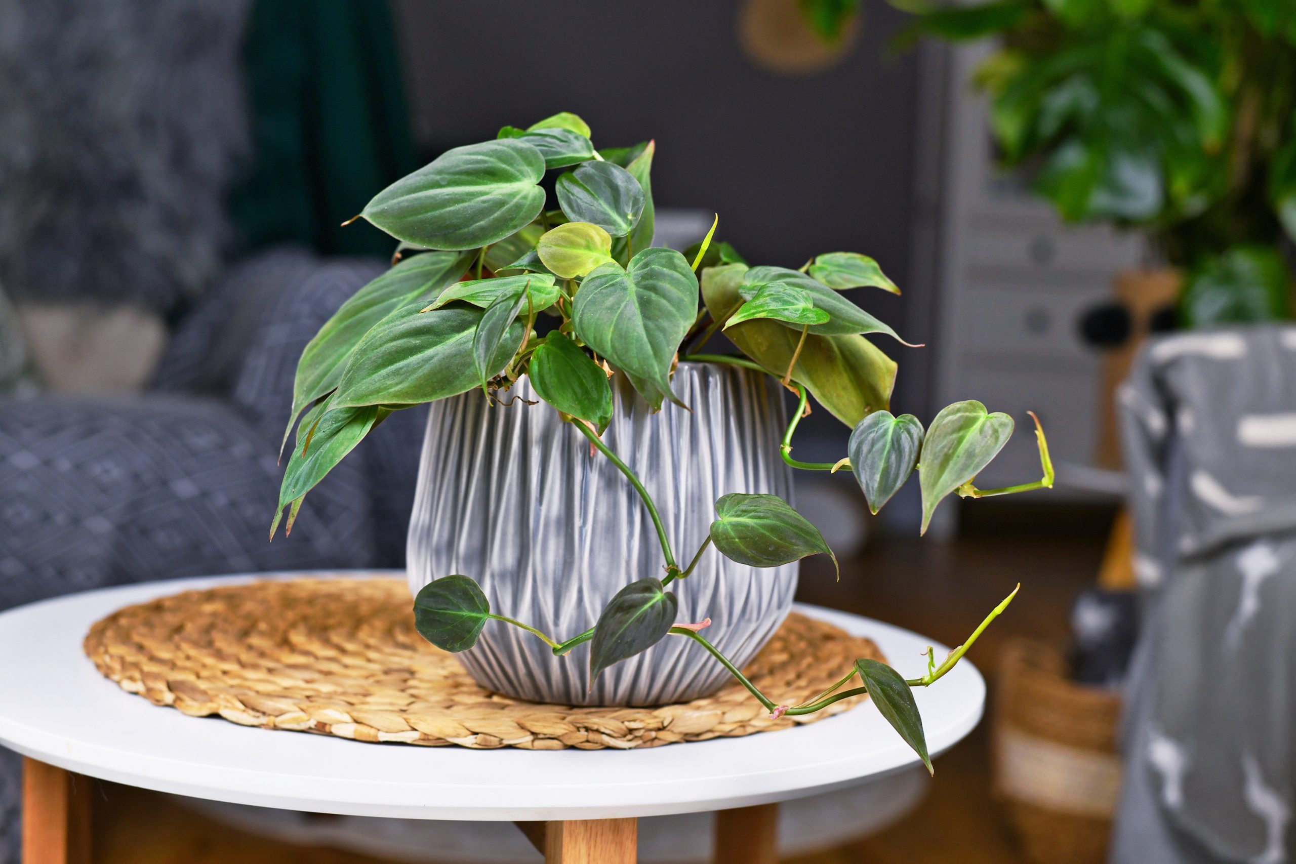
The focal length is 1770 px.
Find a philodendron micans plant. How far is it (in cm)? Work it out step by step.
Position in the image: (602, 327)
Opposite edges: (362, 216), (1010, 599)
Size in pixels = √((1010 - 362)² + (599 - 216)²) = 753 px
Real size ≈ 31.6 cm
Depth = focal length × real size / size in pixels = 1770 × 31.6 / 753 = 74.3 cm
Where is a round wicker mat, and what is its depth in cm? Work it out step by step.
Position in the image: (408, 675)
Opposite edges: (84, 643), (855, 701)
Size in pixels = √((855 - 84)² + (701 - 643)²) = 773 px
Real size ≈ 37.6 cm
Depth = focal length × real size / size in pixels = 1770 × 37.6 / 773 = 86.1 cm
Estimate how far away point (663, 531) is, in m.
0.767
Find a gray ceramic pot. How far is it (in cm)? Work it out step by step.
Position in the image: (603, 530)
Opposite edges: (408, 553), (790, 499)
Size in pixels = √((790 - 408)² + (553 - 499)²) = 386 px
Real size ≈ 17.1 cm
Depth = focal length × real size / size in pixels = 1770 × 17.1 / 386 = 78.4 cm
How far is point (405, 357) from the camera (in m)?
0.733
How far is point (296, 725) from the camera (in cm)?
77.5
